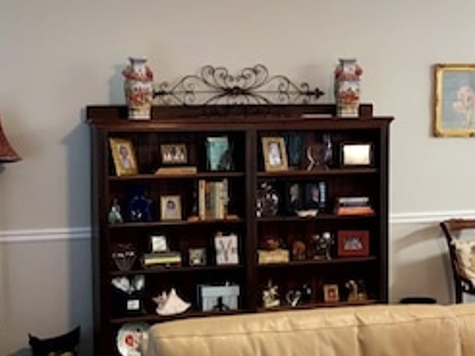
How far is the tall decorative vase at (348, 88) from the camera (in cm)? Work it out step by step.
Opposite edges: (349, 58), (345, 117)
Actual size ~ 35.9 cm
Size in pixels = sqrt((349 - 345)**2 + (117 - 58)**2) = 59 px
Focal length ~ 840 px
Depth = focal length * actual size / size in pixels = 840 * 35.9 / 59 = 511.1 cm
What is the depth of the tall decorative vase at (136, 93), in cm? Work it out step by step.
Opposite edges: (136, 57), (141, 121)
Actual size ~ 35.7 cm
Size in pixels = sqrt((141 - 136)**2 + (121 - 57)**2) = 64 px
Depth = focal length * actual size / size in pixels = 840 * 35.7 / 64 = 468.6 cm
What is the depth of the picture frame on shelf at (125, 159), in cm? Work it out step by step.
Opposite edges: (119, 137), (127, 176)
Actual size ~ 22.4 cm
Size in pixels = sqrt((127 - 119)**2 + (176 - 137)**2) = 40 px
Depth = focal length * actual size / size in pixels = 840 * 22.4 / 40 = 470.4 cm
